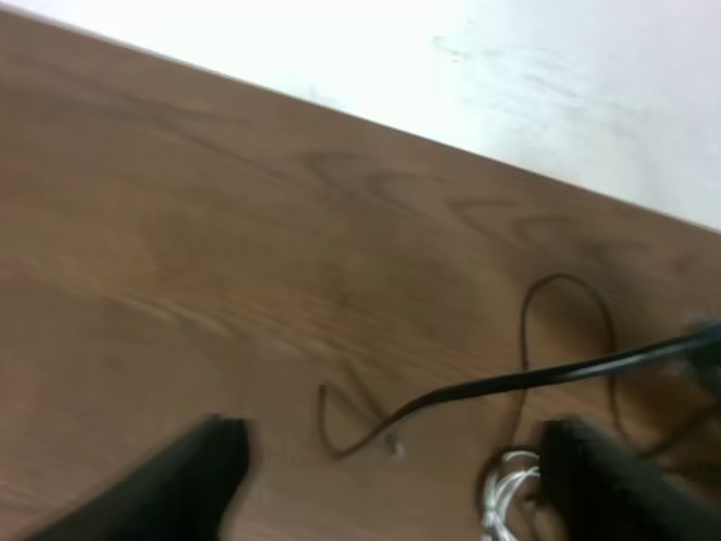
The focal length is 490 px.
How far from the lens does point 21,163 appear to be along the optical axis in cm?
56.8

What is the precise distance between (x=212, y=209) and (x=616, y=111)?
502 millimetres

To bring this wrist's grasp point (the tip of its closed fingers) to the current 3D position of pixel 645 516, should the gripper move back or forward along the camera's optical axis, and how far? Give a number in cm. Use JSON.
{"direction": "back", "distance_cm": 3.3}

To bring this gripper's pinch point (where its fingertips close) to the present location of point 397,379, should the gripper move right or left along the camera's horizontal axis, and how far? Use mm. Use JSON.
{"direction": "right", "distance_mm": 34}

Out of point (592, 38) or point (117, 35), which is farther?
point (117, 35)

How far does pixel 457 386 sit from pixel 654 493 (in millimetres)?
466

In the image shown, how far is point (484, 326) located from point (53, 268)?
464mm

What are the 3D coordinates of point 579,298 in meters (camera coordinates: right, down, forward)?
(0.278, 0.035, 0.602)

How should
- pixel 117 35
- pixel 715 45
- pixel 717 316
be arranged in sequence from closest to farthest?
pixel 715 45 → pixel 717 316 → pixel 117 35

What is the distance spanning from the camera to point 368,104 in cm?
66.2

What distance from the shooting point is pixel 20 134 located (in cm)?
58.6

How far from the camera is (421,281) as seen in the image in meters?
0.577

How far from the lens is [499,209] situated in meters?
0.649

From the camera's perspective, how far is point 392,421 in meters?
0.492

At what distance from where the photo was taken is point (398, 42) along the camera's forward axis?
0.573 meters

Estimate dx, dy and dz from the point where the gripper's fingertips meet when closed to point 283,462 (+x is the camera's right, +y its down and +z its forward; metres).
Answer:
(-0.078, 0.146, 0.367)

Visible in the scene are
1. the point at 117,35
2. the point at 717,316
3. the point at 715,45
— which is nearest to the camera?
the point at 715,45

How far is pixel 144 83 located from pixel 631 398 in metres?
0.722

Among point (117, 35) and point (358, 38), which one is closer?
point (358, 38)

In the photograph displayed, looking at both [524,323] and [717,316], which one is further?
[717,316]

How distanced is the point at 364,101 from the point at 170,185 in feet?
0.889

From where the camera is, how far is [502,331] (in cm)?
56.3

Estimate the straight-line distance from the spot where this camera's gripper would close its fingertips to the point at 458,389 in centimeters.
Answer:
43.9

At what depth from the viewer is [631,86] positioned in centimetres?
54.4

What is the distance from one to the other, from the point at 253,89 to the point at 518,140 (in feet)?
1.214

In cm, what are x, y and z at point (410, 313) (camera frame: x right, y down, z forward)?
(5.8, 4.9, 55.5)

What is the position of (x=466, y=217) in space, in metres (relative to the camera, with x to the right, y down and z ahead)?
(0.140, -0.070, 0.633)
